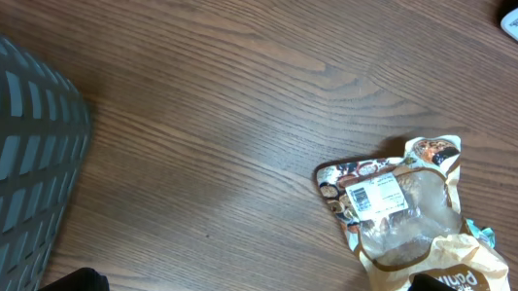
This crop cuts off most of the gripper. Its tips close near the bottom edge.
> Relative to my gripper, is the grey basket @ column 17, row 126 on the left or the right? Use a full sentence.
To reach the grey basket, the hand has to go left.
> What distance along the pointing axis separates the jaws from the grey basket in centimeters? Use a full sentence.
The forward offset of the grey basket from the gripper's fingertips along the tool axis is 9.5 centimeters.
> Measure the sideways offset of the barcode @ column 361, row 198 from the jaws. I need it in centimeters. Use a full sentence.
The lateral offset of the barcode @ column 361, row 198 from the gripper fingertips is 10.8 centimeters to the right.
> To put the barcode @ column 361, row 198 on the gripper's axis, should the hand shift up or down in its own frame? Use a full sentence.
In the end effector's frame, pointing straight at the barcode @ column 361, row 198 requires the gripper to move down.
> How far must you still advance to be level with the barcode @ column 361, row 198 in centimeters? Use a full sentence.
The barcode @ column 361, row 198 lies ahead of the gripper tips, along the gripper axis, by 20.8 centimeters.
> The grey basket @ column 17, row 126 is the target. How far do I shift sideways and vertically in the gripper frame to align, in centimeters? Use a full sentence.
To line the gripper up with the grey basket @ column 17, row 126 in its own frame, it should move 13.0 centimeters to the left and 2.2 centimeters up.
